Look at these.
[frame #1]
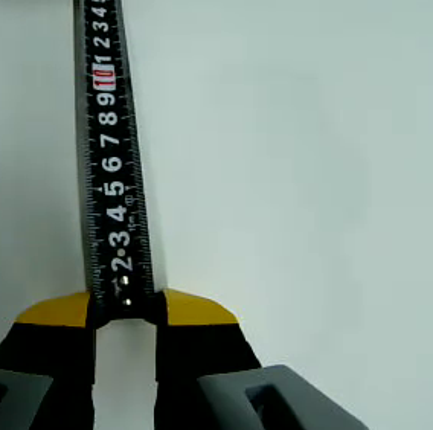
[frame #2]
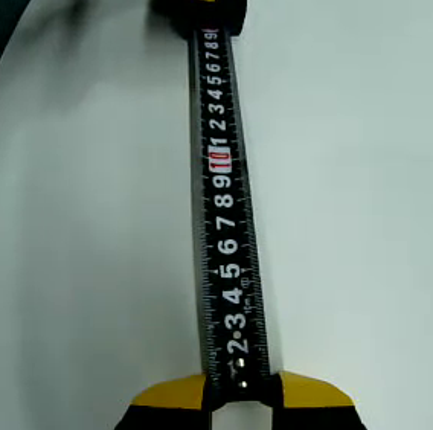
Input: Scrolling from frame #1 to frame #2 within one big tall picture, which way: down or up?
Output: up
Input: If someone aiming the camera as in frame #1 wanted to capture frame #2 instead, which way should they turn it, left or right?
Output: left
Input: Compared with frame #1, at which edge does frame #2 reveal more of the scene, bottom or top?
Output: top
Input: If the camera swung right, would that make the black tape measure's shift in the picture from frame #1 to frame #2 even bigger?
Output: no
